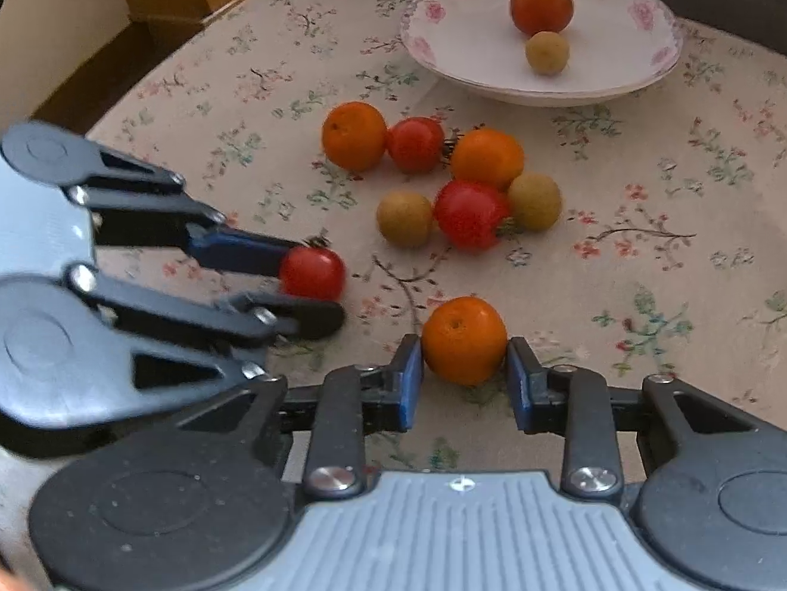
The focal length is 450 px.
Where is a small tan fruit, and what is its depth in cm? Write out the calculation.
Pixel: (403, 213)
Edge pixels: (376, 215), (432, 222)
Size in the image = sqrt((432 - 376)**2 + (222 - 215)**2) = 56 px
True size ~ 2.6 cm
Depth = focal length * true size / size in the image = 450 * 2.6 / 56 = 20.9 cm
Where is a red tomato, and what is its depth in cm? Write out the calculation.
Pixel: (472, 213)
Edge pixels: (436, 198), (498, 229)
Size in the image = sqrt((498 - 436)**2 + (229 - 198)**2) = 69 px
True size ~ 3.1 cm
Depth = focal length * true size / size in the image = 450 * 3.1 / 69 = 20.2 cm
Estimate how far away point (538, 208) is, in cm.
19.1
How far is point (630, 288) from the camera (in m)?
0.181
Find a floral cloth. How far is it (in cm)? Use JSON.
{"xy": [711, 250], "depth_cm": 18.7}
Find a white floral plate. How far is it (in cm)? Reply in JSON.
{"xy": [624, 37], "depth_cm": 27.0}
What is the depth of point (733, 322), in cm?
16.6
